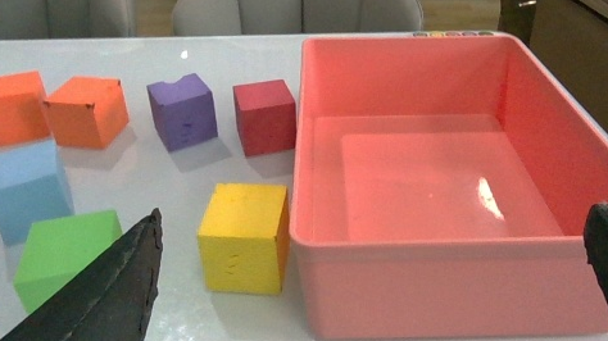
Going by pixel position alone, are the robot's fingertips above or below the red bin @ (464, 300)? The robot's fingertips appear above the red bin @ (464, 300) in the image.
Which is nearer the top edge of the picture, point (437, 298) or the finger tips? The finger tips are closer to the top edge than point (437, 298).
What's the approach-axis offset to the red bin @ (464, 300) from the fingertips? For the fingertips to be even with the red bin @ (464, 300), the arm must advance 6.1 inches.
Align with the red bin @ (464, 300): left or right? Relative to the end effector, the red bin @ (464, 300) falls on the right.
